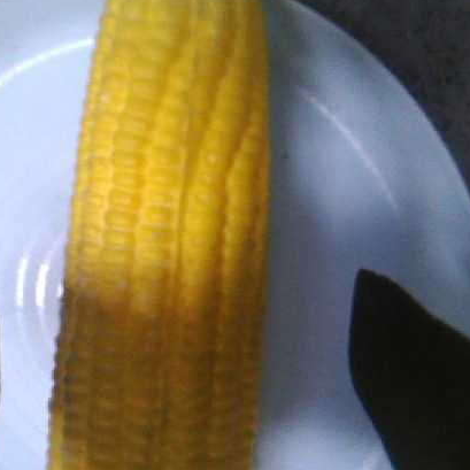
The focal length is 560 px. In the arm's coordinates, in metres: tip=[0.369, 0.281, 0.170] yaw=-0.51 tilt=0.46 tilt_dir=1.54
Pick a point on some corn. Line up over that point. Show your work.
Corn: pixel (155, 391)
Where the gripper would land: (180, 337)
Offset right in the image ≈ -0.003 m
Offset up in the image ≈ -0.009 m
Image right, in the arm's axes = (cos(yaw), sin(yaw)) = (cos(-0.51), sin(-0.51)) = (0.873, -0.488)
Image up, in the arm's axes = (-sin(yaw), cos(yaw)) = (0.488, 0.873)
Move = offset right · image right + offset up · image up = -0.003 · (0.873, -0.488) + (-0.009) · (0.488, 0.873) = (-0.007, -0.006) m
Goal = tip + move = (0.369, 0.281) + (-0.007, -0.006) = (0.362, 0.275) m
Distance to move = √((-0.007)² + (-0.006)²) = 0.009 m
Lined up to begin with (within 0.02 m)? 0.009 < 0.02, so yes
